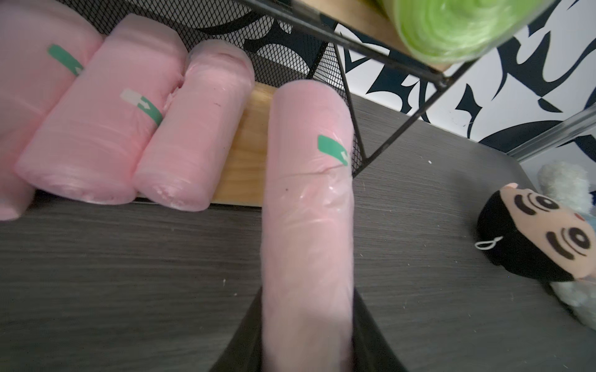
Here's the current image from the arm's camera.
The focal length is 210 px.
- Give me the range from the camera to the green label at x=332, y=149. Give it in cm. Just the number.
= 8.8
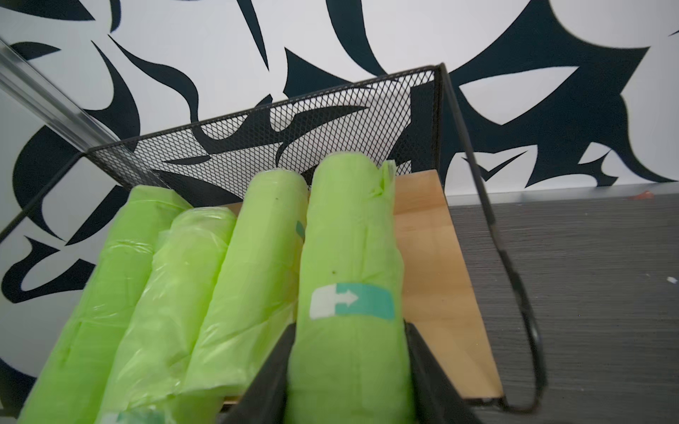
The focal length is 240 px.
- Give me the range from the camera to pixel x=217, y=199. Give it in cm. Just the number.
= 47.5
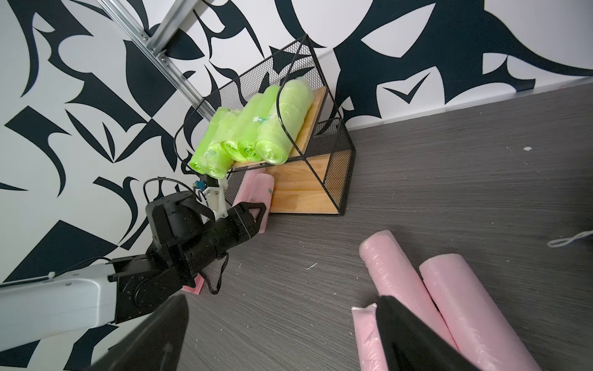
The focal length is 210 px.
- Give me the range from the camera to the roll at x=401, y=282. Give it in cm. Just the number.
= 25.1
